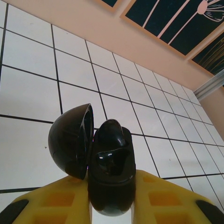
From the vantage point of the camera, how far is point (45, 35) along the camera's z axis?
41.9 centimetres

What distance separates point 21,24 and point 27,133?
263 mm

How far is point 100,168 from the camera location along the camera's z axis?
0.075 m

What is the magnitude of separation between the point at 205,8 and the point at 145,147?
453 millimetres

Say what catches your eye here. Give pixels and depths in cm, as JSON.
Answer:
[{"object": "black charging case", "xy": [109, 158], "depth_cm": 7.9}]

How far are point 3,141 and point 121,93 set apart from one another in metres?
0.306

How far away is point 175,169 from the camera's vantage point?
42.5cm

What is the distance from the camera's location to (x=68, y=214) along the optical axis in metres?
0.059

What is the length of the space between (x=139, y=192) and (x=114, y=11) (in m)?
0.505

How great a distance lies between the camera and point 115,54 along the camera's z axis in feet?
1.936

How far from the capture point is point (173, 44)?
2.062ft

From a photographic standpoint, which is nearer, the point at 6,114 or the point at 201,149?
the point at 6,114

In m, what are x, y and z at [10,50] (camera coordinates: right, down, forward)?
(-0.183, -0.112, 0.327)

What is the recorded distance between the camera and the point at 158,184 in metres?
0.075

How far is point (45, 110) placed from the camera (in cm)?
29.8

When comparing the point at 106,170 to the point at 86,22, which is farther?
the point at 86,22

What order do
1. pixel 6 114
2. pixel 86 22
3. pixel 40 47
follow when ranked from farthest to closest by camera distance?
pixel 86 22 > pixel 40 47 > pixel 6 114

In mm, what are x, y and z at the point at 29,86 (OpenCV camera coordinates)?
(-138, -44, 306)
